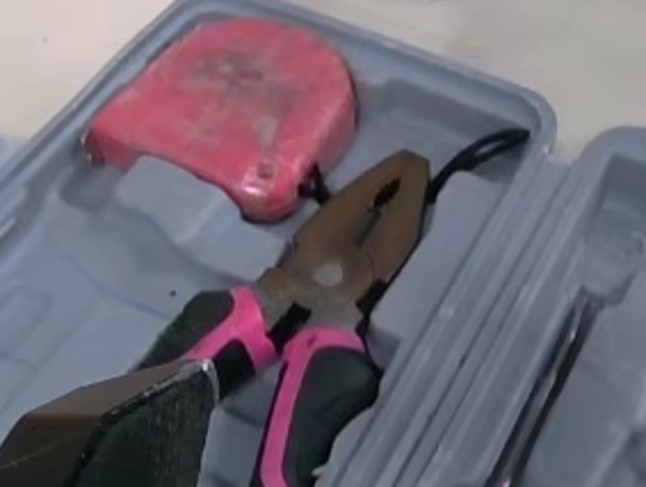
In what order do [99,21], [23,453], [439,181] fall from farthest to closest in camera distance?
1. [99,21]
2. [439,181]
3. [23,453]

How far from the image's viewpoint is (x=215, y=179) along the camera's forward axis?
0.775 feet

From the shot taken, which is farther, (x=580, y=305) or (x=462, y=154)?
(x=462, y=154)

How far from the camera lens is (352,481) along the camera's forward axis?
0.181 metres

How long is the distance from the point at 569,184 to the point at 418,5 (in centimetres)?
10.3

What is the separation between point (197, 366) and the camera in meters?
0.100

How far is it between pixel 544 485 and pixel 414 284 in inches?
2.25

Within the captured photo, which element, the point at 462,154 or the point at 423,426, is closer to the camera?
the point at 423,426

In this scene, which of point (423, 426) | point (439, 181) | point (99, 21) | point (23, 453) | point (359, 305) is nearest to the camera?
point (23, 453)

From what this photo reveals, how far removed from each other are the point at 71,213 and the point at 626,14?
18.2 centimetres

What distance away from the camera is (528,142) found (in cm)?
23.7

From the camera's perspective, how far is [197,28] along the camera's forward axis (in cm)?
26.9

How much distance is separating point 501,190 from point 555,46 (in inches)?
3.12

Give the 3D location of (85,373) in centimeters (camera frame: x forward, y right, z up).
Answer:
(20.9, -5.3, -2.9)

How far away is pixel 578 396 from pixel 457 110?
92mm

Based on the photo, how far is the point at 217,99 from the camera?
0.817 ft

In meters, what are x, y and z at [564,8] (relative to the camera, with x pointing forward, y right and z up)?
(0.293, 0.079, 0.077)

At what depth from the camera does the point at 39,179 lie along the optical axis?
24.3 cm

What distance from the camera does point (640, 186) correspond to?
226 mm

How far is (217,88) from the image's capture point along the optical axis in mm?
251

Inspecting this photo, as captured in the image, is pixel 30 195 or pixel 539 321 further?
pixel 30 195

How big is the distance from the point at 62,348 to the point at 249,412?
0.155 feet

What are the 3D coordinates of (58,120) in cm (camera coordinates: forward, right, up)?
(24.9, -6.8, 3.2)
